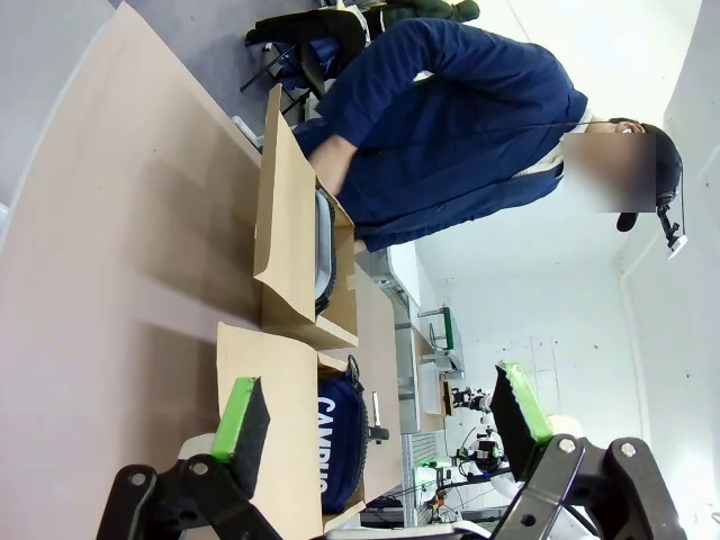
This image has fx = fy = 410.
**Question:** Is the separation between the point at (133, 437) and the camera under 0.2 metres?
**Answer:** No.

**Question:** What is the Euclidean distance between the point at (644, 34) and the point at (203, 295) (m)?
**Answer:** 3.084

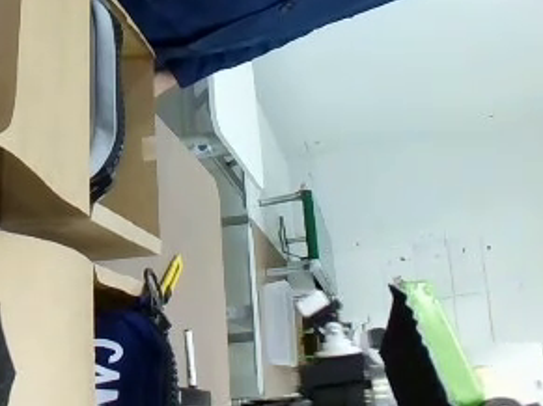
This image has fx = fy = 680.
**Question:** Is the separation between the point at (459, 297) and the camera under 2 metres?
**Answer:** No.

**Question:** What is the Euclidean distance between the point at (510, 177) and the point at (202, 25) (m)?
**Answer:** 3.500

